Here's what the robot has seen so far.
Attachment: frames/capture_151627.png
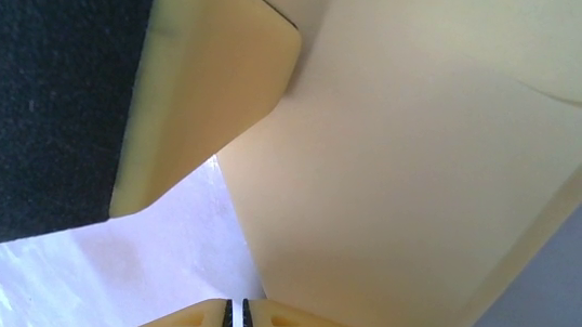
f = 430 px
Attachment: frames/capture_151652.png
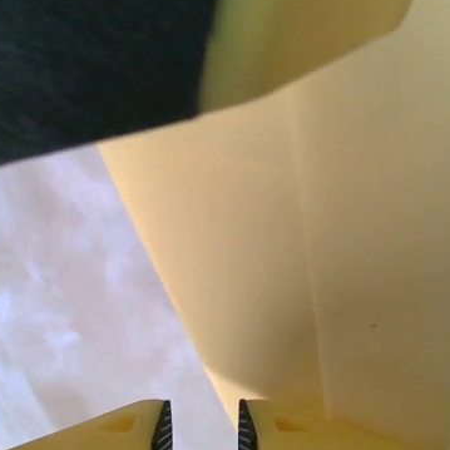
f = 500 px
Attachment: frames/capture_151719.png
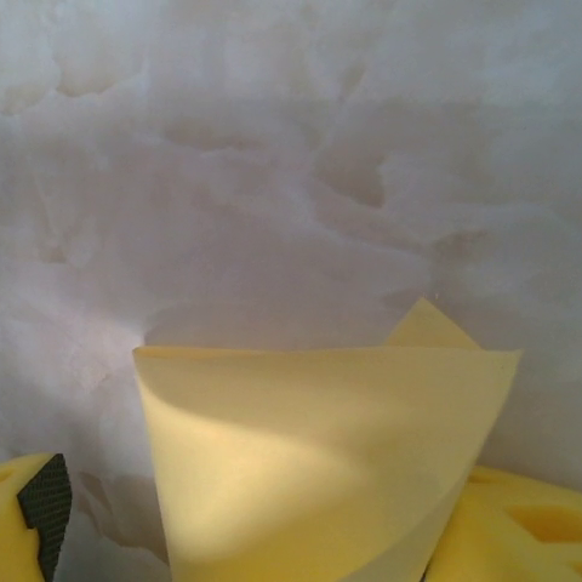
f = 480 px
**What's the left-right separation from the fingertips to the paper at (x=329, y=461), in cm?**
right by 1.7 cm

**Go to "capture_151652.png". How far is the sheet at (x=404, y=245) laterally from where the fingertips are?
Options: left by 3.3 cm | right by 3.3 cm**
right by 3.3 cm

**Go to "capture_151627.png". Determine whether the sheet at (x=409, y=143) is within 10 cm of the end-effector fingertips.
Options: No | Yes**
Yes

